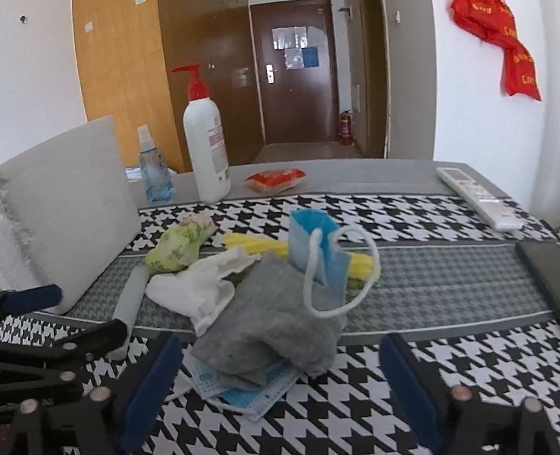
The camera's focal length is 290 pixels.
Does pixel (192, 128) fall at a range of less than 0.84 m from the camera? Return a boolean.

true

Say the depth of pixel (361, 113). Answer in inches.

112.2 in or so.

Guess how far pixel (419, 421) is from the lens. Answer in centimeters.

It's 6.1 cm away.

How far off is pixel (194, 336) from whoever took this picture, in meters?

Roughly 0.191 m.

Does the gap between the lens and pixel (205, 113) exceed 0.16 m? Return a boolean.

true

